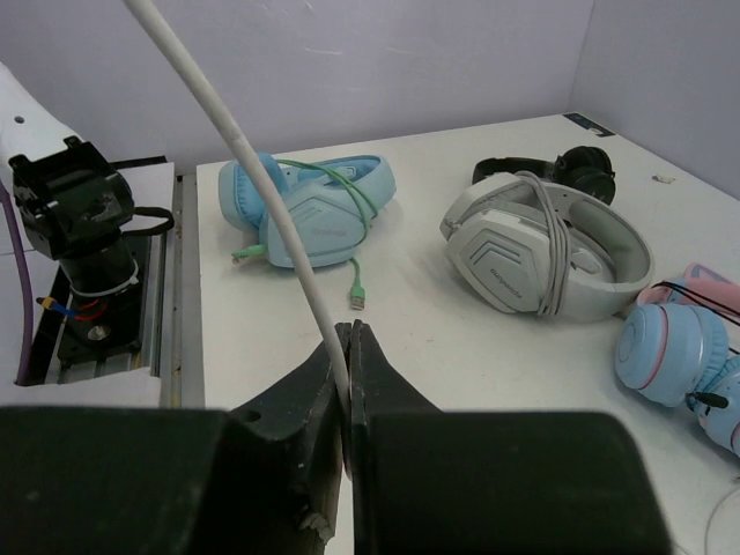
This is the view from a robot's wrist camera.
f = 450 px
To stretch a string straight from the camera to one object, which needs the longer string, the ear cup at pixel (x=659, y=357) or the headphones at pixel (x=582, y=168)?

the headphones

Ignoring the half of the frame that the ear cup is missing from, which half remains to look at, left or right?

right

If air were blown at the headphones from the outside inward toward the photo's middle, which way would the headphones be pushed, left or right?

left

